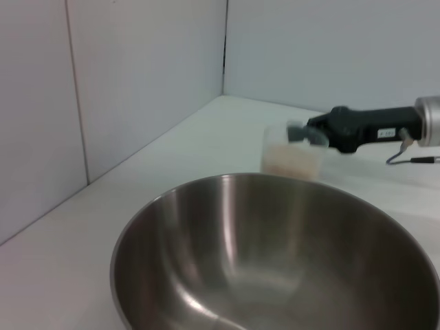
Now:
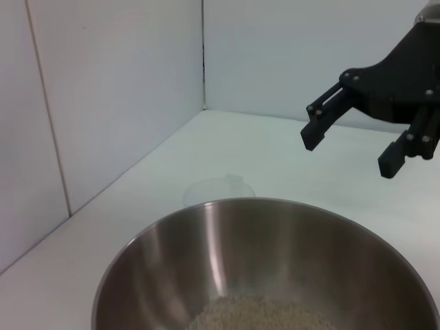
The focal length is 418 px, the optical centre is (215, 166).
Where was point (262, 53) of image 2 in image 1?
[282, 43]
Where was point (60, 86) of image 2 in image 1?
[90, 56]
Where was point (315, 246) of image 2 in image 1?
[325, 224]
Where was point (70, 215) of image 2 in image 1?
[88, 183]
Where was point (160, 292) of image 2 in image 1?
[175, 254]
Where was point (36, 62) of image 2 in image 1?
[69, 30]
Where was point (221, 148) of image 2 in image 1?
[236, 133]
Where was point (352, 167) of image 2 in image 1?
[364, 159]
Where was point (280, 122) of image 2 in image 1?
[295, 113]
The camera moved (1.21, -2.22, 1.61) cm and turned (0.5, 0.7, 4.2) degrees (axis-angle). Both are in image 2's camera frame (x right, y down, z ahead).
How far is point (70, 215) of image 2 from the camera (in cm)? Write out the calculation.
Same point in image 1: (88, 183)
Lens distortion: small
With the camera's turn undone = (88, 183) rotated by (-0.5, -0.7, -4.2) degrees = (84, 196)
Shift in y = 196 − 215 = -19 px
Pixels from centre = 196 − 166 = 30 px
Depth = (focal length × move down − pixels from centre × move ahead) ÷ shift = (418 × (-2.22) − 30 × 1.61) ÷ (-19) = (-927.96 − 48.3) ÷ (-19) = -976.26 ÷ (-19) = 51.4 cm
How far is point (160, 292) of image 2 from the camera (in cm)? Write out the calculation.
Same point in image 1: (175, 254)
Lens distortion: small
With the camera's turn undone = (175, 254) rotated by (-0.5, -0.7, -4.2) degrees = (176, 261)
Shift in y = 261 − 292 = -31 px
Pixels from centre = 261 − 166 = 95 px
Depth = (focal length × move down − pixels from centre × move ahead) ÷ shift = (418 × (-2.22) − 95 × 1.61) ÷ (-31) = (-927.96 − 152.95) ÷ (-31) = -1080.91 ÷ (-31) = 34.9 cm
